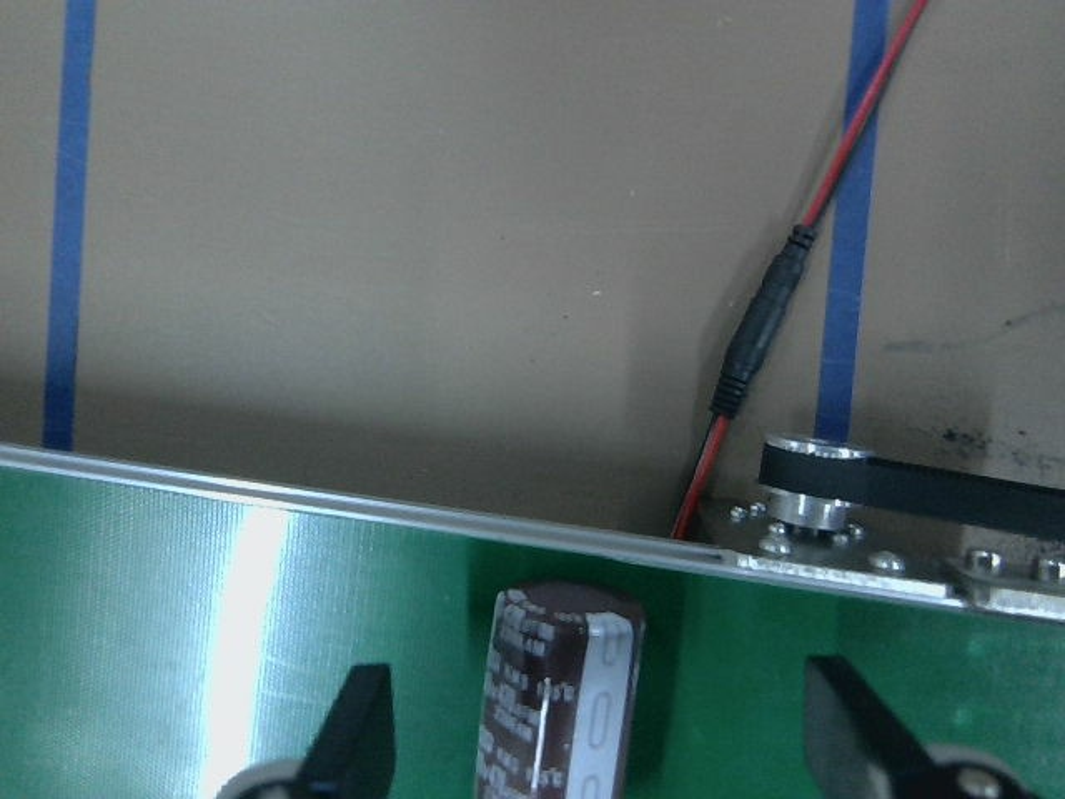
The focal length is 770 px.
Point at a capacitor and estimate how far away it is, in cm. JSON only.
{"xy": [558, 689], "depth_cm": 15.3}
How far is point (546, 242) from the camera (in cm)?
23.4
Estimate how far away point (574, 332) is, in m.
0.235
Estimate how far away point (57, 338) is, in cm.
24.6
